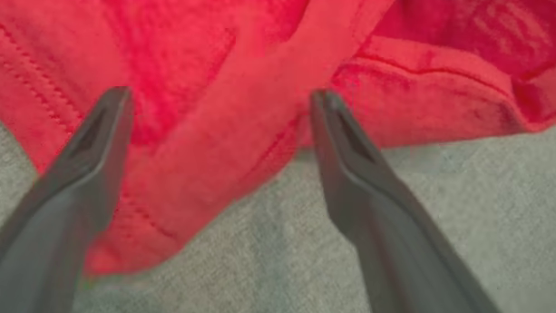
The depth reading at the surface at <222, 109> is 4.5 inches.
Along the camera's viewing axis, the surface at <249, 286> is 5.5 inches out.
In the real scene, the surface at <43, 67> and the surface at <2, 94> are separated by 0.5 inches, point to point.
